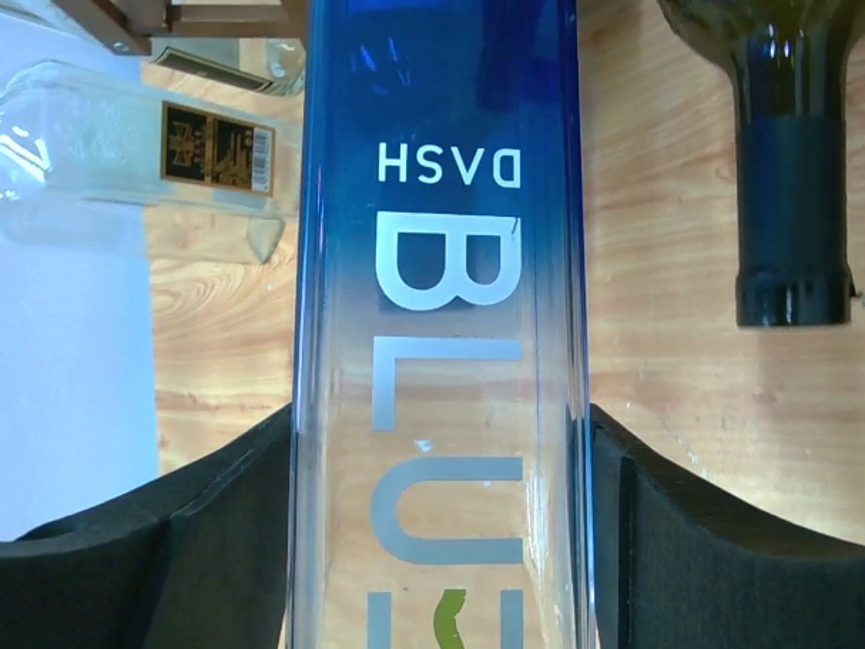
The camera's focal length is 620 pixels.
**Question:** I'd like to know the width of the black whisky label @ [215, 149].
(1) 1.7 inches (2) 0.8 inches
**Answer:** 1

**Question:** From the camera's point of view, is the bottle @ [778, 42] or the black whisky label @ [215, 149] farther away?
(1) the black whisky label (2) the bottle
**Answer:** 1

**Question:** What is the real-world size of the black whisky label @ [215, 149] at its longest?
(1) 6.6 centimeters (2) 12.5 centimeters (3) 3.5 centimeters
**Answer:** 1

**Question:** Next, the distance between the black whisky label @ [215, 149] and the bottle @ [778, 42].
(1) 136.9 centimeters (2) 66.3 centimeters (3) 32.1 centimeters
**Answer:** 3

